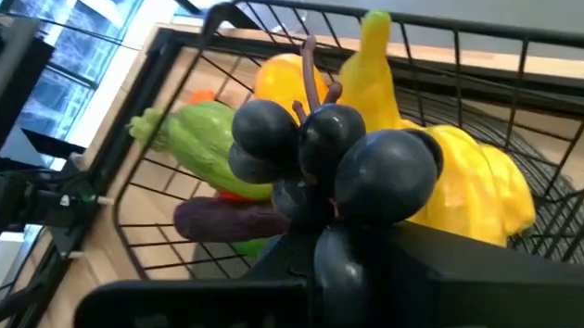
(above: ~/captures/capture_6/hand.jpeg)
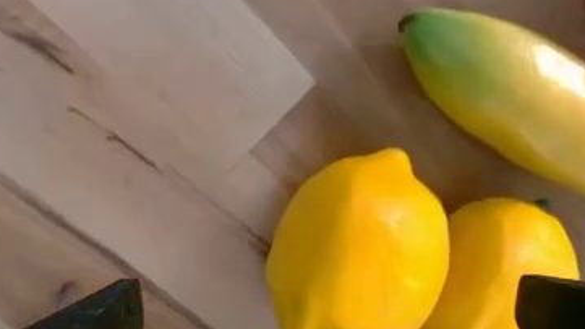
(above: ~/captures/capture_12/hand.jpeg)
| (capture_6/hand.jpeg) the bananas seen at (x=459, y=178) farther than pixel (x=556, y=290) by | 123 mm |
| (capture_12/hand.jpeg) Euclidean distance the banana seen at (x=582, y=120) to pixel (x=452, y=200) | 54 mm |
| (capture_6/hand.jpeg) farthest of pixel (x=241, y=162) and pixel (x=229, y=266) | pixel (x=229, y=266) |
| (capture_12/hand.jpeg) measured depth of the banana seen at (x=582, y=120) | 150 mm |
